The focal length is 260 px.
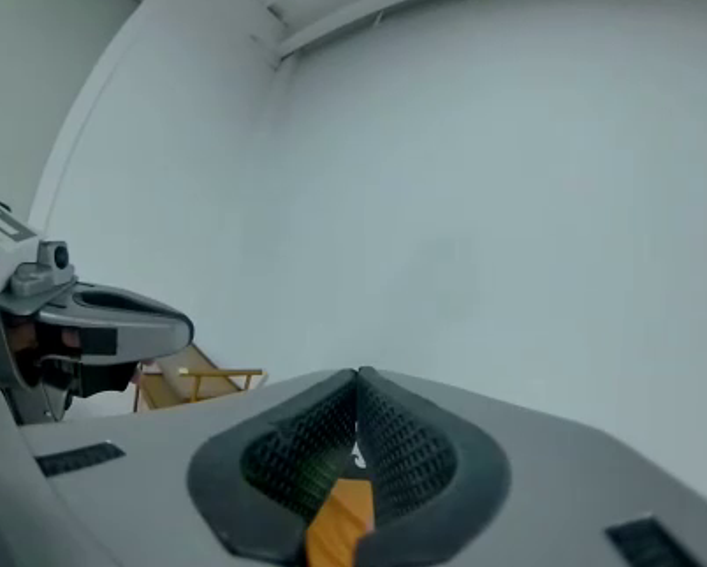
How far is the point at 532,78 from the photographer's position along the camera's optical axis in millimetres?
708

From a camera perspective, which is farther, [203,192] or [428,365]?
[203,192]

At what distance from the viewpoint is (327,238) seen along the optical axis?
1184mm

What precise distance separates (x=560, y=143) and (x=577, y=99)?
8.08 inches

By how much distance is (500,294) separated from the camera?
76.8 cm

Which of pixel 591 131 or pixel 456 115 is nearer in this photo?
pixel 591 131

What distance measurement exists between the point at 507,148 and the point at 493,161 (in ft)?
0.226

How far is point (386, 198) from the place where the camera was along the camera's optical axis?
41.11 inches

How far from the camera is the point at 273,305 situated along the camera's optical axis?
4.338 ft

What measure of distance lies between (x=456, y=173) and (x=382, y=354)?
72.0 centimetres

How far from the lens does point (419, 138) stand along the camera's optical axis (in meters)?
0.984

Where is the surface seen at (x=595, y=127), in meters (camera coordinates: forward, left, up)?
(0.593, -0.813, 0.476)

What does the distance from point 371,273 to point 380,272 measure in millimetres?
39

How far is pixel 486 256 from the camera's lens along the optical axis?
2.634ft

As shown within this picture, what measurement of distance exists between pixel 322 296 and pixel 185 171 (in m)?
1.174

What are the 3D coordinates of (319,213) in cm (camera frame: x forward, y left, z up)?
(123.5, 16.6, 33.1)

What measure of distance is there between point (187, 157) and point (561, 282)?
1946 mm

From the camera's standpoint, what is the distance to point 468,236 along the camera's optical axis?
840 millimetres

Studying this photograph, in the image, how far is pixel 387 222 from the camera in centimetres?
102.5

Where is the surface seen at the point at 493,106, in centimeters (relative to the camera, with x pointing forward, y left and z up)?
(80.5, -54.9, 66.2)
